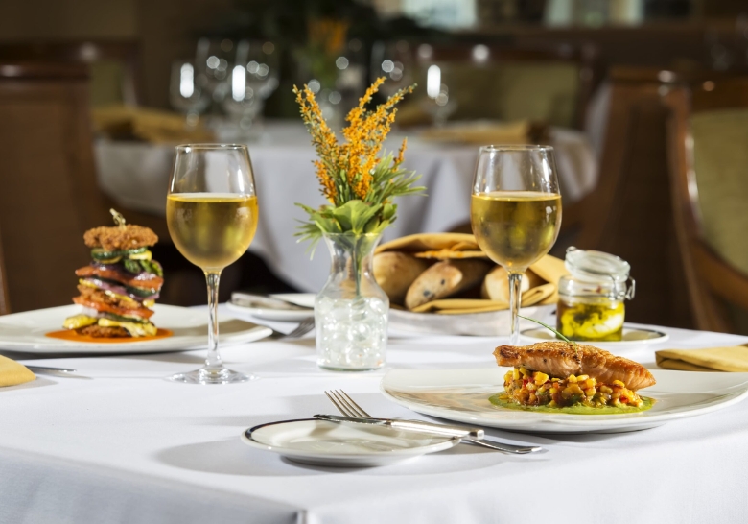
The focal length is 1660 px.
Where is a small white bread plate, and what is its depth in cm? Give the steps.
Position in the image: (343, 443)
Opposite edges: (242, 438), (456, 443)
Apparent size = sqrt((456 - 242)^2 + (443 - 438)^2) = 214 px
Real size ≈ 15.0 cm
Distance from the camera = focal length * real size / apparent size = 1660 * 15.0 / 214 = 116.4 cm
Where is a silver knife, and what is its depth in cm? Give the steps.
Position in the image: (410, 426)
Opposite edges: (315, 415), (483, 434)
Apparent size = sqrt((483 - 315)^2 + (434 - 415)^2) = 169 px
Real size ≈ 12.0 cm
Distance from the camera = focal length * real size / apparent size = 1660 * 12.0 / 169 = 117.9 cm
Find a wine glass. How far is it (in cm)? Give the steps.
Position in the image: (212, 228)
Opposite edges: (212, 144), (212, 382)
Apparent size = 382 - 144 = 238 px
Real size ≈ 20.3 cm
Distance from the camera = focal length * real size / apparent size = 1660 * 20.3 / 238 = 141.6 cm
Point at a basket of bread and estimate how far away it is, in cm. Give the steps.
Position in the image: (457, 285)
Opposite edges: (375, 275), (557, 298)
Apparent size = sqrt((557 - 375)^2 + (298 - 275)^2) = 183 px
Real size ≈ 18.3 cm
Distance from the camera = focal length * real size / apparent size = 1660 * 18.3 / 183 = 166.0 cm
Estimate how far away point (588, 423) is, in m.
1.190
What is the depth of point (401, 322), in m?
1.666
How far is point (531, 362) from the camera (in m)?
1.257
